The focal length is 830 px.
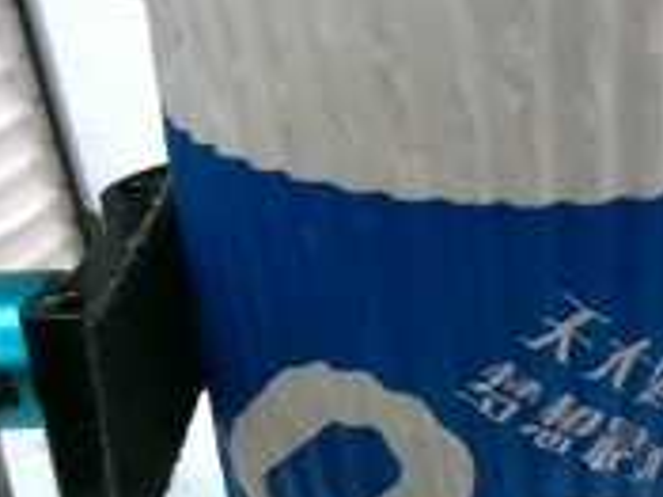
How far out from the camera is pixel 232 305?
0.262 ft

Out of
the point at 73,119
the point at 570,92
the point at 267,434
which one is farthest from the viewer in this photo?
the point at 73,119

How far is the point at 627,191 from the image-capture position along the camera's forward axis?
0.199ft

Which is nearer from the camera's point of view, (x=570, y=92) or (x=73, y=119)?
(x=570, y=92)

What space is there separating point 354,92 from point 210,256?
0.03m

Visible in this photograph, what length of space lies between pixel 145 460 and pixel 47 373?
0.02 m

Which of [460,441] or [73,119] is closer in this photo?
[460,441]

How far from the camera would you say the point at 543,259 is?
0.208ft

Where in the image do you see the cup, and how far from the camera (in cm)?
[505,282], 6.5 cm

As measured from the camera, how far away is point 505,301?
6.6 cm

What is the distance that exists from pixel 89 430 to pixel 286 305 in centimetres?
2.3

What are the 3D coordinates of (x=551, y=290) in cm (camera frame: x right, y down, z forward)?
(1.8, 0.3, 6.5)

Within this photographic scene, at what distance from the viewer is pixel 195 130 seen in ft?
0.24

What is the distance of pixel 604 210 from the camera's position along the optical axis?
0.06 m

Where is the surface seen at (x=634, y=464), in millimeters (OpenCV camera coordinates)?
(29, 21, 76)

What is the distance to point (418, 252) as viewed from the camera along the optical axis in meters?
0.07

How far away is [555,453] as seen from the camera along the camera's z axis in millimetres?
73
